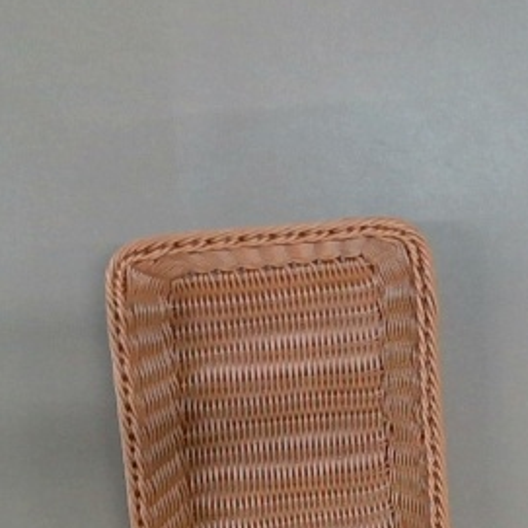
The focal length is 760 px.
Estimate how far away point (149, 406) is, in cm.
59.0
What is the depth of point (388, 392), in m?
0.63
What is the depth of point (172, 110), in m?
0.61
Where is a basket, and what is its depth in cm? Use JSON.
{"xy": [275, 351], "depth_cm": 62.7}
